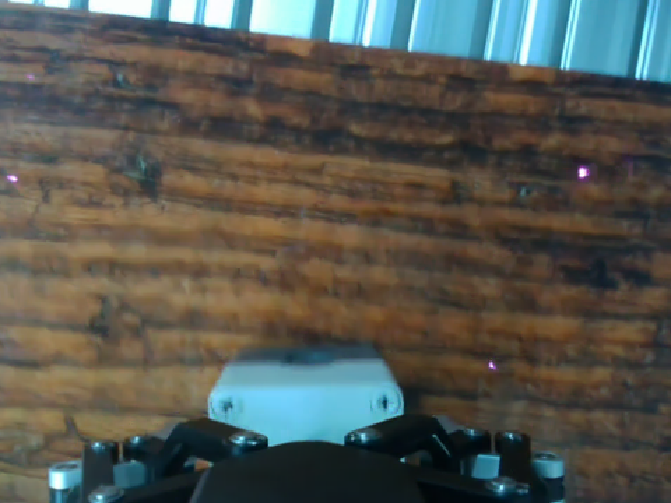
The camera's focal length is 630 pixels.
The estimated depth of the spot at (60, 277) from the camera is 316 millimetres.
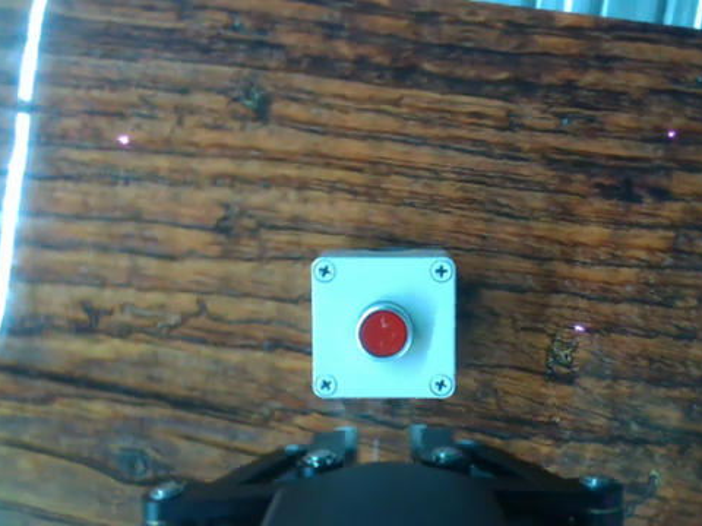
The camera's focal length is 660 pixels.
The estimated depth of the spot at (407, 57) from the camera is 407 millimetres.
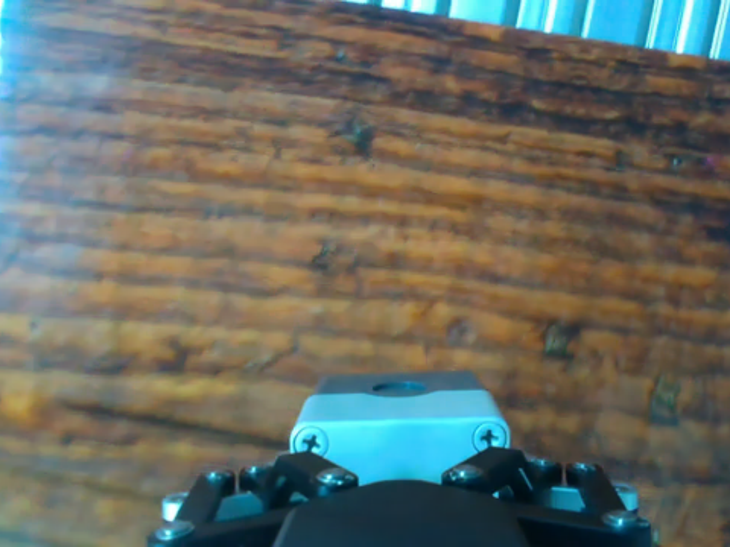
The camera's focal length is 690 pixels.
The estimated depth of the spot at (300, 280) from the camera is 435 millimetres.
